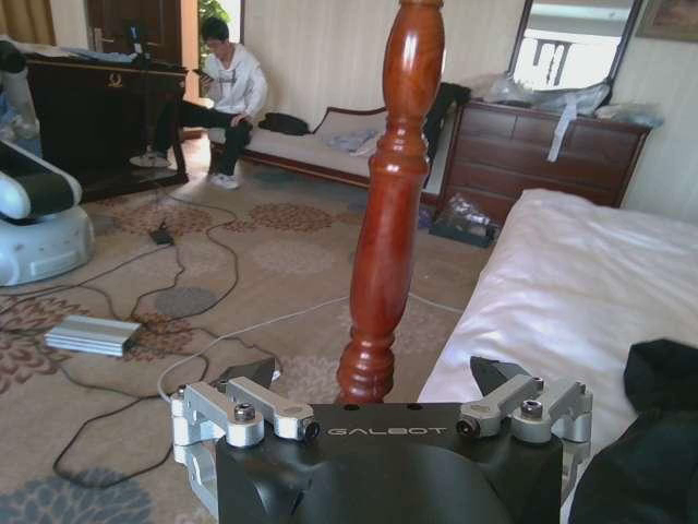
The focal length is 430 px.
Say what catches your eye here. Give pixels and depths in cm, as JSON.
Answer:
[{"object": "pole", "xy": [392, 218], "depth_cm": 64.1}]

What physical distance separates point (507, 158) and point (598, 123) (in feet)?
1.848

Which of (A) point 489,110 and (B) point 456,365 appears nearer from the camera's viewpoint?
(B) point 456,365

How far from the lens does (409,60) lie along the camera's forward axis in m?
0.547

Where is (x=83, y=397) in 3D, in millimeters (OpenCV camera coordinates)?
(-772, 374, 1231)

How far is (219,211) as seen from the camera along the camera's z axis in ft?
9.341

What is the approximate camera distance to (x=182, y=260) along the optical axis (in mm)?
2119

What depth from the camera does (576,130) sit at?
106.74 inches

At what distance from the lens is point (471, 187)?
3.099 m

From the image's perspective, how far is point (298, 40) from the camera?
3.754 m

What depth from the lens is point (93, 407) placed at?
3.946 ft

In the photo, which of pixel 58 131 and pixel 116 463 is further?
pixel 58 131

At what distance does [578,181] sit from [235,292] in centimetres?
229.2

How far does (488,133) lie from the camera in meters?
2.945

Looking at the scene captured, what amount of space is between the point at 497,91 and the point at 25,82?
2631mm

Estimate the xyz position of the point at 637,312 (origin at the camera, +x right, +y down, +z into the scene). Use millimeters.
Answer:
(487, 76, 726)

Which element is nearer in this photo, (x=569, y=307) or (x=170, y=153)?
(x=569, y=307)

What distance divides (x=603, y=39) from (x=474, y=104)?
3.108 feet
